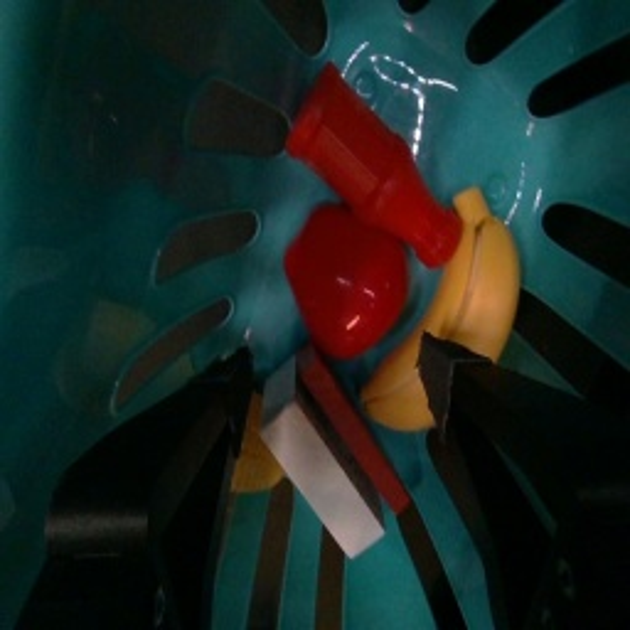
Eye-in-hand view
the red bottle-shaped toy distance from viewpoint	5.4 inches
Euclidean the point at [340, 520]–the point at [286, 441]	1.6 inches
